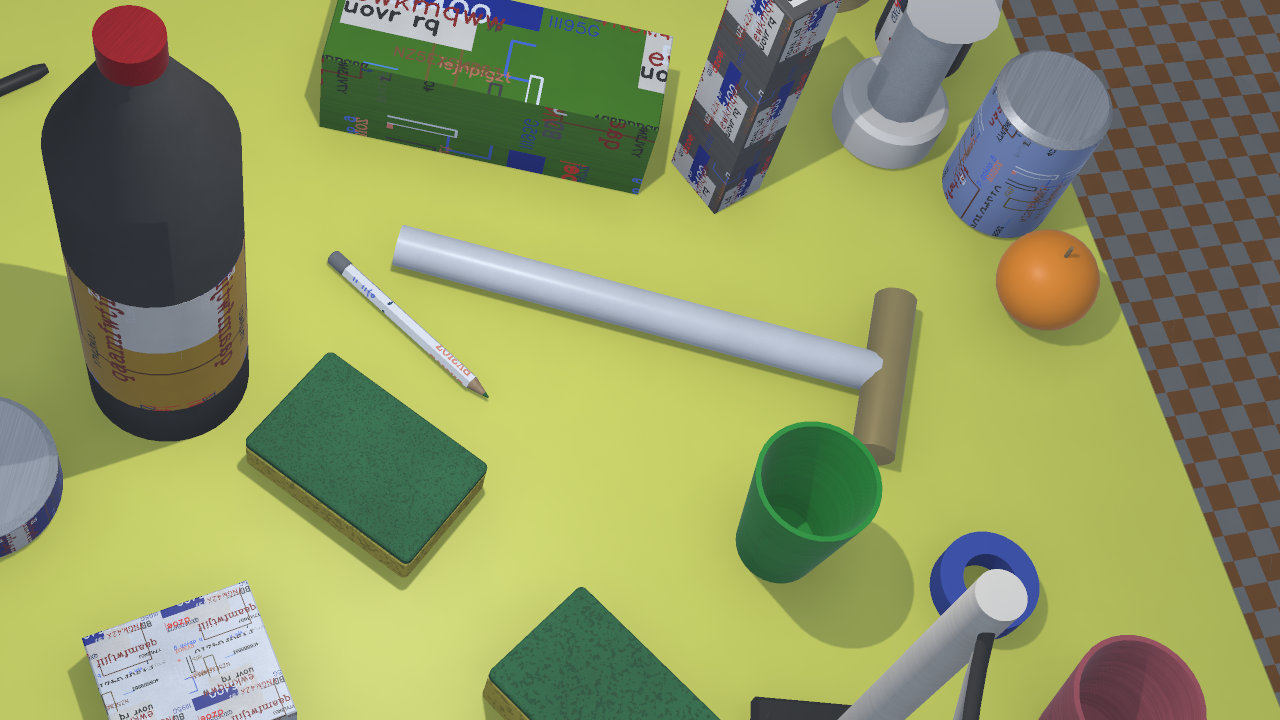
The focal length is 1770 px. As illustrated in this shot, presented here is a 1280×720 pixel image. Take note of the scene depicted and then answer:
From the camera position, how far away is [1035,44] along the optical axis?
7.461 feet

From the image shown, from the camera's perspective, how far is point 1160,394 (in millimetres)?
2061

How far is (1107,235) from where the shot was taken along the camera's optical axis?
2.154 m

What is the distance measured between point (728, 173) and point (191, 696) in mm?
441

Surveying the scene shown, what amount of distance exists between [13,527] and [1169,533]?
0.665 m

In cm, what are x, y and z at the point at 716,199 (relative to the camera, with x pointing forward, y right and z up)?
(110.7, 4.8, 10.1)

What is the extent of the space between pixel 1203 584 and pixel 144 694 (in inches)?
24.15

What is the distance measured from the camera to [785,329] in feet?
3.485

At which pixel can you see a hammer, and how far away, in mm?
[697,324], 1052 mm

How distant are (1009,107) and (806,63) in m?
0.138

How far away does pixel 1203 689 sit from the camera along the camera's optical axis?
102.9cm

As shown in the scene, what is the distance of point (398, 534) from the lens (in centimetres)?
95.4

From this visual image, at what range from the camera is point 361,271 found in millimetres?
1055

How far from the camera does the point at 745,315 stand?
1089 mm

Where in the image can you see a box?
(499, 85)

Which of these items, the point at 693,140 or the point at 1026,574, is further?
the point at 693,140

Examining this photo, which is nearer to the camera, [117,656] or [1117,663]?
[117,656]

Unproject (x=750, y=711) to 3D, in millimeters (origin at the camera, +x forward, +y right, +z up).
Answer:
(970, 61, -193)

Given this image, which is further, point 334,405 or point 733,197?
point 733,197
